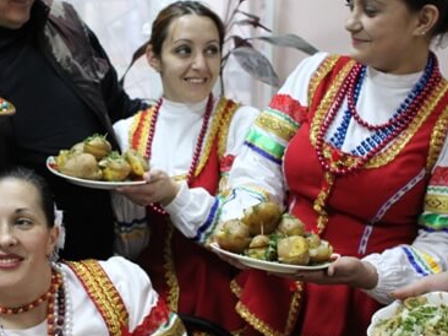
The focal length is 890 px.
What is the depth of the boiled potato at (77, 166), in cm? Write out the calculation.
Edge pixels: (55, 164), (99, 169)
Actual size ≈ 9.4 cm
Apparent size = √((99 − 55)² + (169 − 164)²) = 44 px
Depth = focal length × actual size ÷ apparent size = 890 × 9.4 ÷ 44 = 190.1 cm
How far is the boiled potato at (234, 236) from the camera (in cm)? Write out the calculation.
Edge pixels: (213, 236), (251, 236)
Actual size ≈ 7.9 cm
Apparent size = 251 − 213 = 38 px
Depth = focal length × actual size ÷ apparent size = 890 × 7.9 ÷ 38 = 185.0 cm
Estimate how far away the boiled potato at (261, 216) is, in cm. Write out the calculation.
Edge pixels: (243, 218), (281, 218)
Actual size ≈ 7.9 cm
Apparent size = 281 − 243 = 38 px
Depth = focal length × actual size ÷ apparent size = 890 × 7.9 ÷ 38 = 185.0 cm
